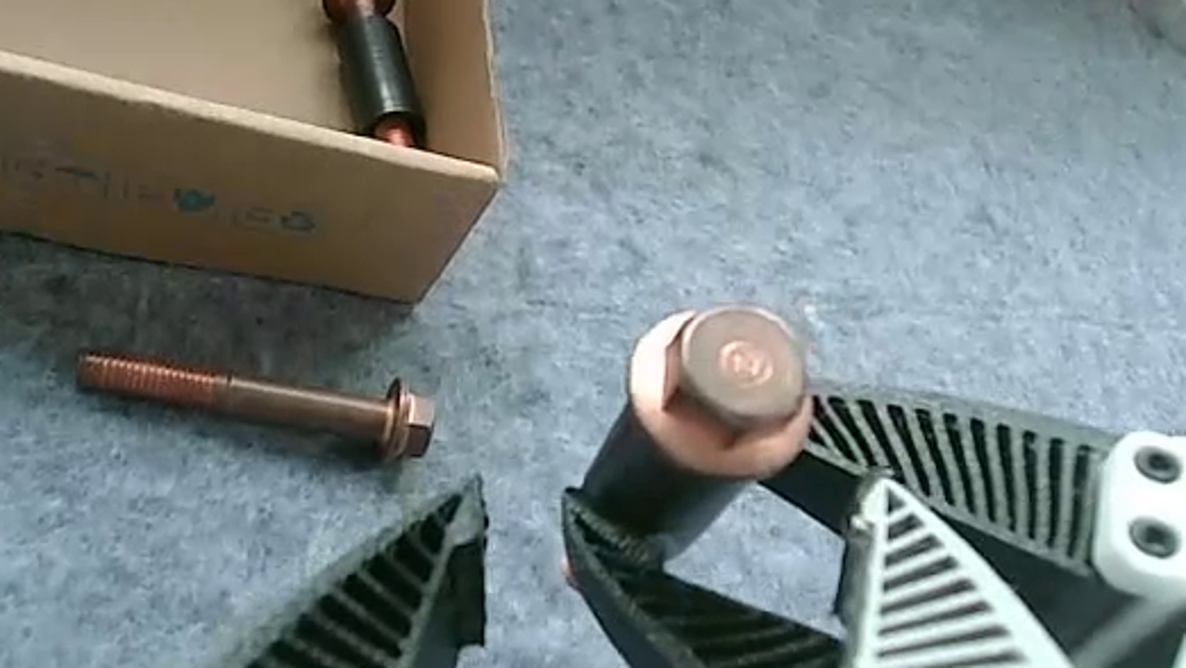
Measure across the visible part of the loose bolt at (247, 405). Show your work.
True size: about 7.0 cm
Endpoints: (98, 392), (433, 423)
Size in the image = sqrt((433 - 98)^2 + (423 - 392)^2) = 336 px
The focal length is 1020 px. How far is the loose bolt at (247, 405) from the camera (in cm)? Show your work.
Distance from the camera = focal length * true size / size in the image = 1020 * 7.0 / 336 = 21.2 cm
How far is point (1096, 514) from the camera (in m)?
0.13
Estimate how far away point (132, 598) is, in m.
0.20
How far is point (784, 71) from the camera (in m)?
0.39
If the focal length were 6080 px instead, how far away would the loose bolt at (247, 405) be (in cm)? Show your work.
Distance from the camera = focal length * true size / size in the image = 6080 * 7.0 / 336 = 126.7 cm
